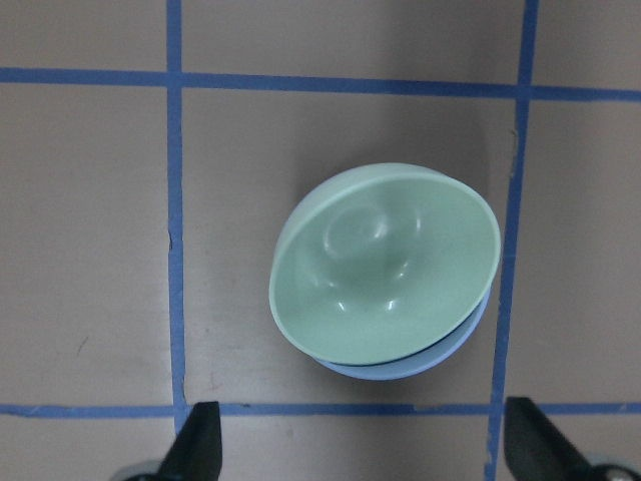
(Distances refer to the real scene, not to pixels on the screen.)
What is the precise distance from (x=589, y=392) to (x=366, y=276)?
0.670 feet

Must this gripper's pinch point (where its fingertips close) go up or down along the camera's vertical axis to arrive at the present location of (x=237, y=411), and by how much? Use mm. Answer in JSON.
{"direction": "down", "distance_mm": 71}

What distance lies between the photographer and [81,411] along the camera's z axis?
34.7cm

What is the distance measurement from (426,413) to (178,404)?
0.620 ft

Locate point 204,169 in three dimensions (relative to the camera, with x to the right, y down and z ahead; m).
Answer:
(-0.083, -0.051, 0.325)

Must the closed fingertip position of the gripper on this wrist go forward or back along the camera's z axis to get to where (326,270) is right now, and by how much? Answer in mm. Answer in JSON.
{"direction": "forward", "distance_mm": 161}

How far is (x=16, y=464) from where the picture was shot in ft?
1.154

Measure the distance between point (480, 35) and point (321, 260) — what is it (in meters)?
0.190

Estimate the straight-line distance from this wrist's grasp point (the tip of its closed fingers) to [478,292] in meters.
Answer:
0.157

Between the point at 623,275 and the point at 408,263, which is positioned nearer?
the point at 408,263

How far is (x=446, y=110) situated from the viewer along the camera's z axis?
1.071ft

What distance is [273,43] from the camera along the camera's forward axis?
31.5 cm

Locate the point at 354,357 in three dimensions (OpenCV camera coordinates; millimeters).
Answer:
(20, 74, 301)

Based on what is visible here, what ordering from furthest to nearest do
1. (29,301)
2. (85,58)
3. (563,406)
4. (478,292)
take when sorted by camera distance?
(563,406) > (29,301) > (85,58) > (478,292)

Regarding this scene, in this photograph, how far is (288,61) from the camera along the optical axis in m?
0.317

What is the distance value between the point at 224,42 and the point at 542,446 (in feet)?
0.973

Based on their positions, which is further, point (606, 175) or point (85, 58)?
point (606, 175)

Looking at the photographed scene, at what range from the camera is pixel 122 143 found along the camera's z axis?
32.0cm

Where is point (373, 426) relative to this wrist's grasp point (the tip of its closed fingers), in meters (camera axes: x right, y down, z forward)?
(0.026, 0.085, 0.199)

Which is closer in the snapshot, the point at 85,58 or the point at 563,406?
the point at 85,58

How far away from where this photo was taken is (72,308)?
1.100ft

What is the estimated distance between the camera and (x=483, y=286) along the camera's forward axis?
28.7 cm

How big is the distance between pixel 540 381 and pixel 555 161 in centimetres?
16.8

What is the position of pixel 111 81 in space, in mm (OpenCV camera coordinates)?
(-143, -109, 314)

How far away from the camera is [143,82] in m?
0.315

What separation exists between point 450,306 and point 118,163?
24.6cm

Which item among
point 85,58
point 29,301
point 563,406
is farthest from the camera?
point 563,406
